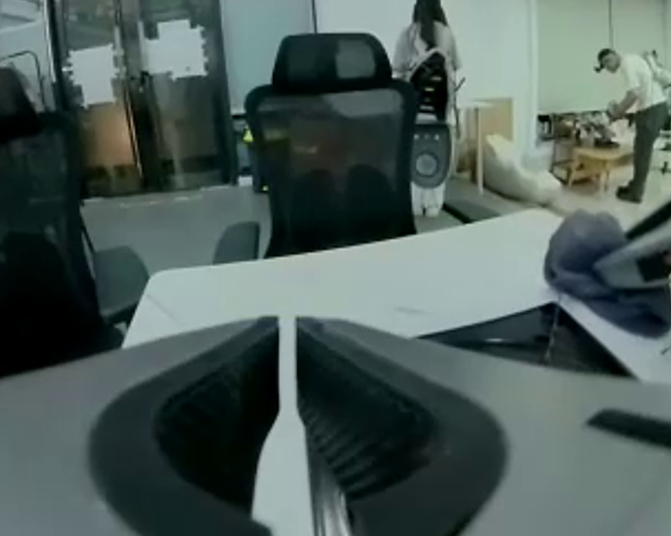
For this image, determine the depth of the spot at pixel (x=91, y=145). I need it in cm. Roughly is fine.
around 254 centimeters

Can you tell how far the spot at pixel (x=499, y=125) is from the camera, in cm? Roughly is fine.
around 305 centimeters

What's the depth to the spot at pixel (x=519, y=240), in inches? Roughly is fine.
around 21 inches

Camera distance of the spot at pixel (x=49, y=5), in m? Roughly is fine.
around 1.71 meters

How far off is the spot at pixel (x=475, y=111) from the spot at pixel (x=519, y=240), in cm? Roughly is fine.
around 261 centimeters

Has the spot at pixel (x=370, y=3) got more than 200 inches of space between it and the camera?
no

